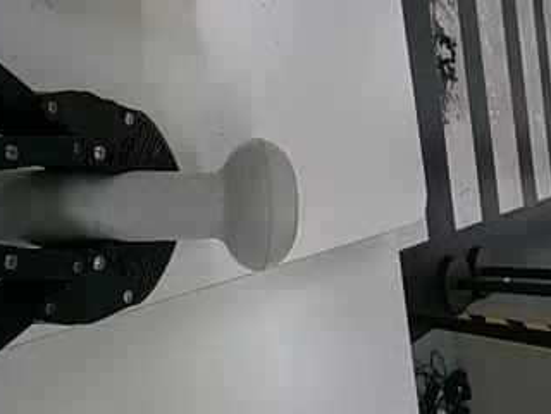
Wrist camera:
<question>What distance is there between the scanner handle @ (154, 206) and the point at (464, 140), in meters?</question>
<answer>Around 2.480 m, point to point.</answer>
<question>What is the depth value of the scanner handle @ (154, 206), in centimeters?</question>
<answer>Close to 19.0 cm.</answer>
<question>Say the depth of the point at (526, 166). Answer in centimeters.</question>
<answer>That's 305.0 cm.</answer>
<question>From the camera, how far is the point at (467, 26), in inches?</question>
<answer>Around 96.2 in.</answer>
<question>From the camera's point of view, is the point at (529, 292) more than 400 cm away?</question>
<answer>No</answer>
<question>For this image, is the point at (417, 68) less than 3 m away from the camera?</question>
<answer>Yes</answer>
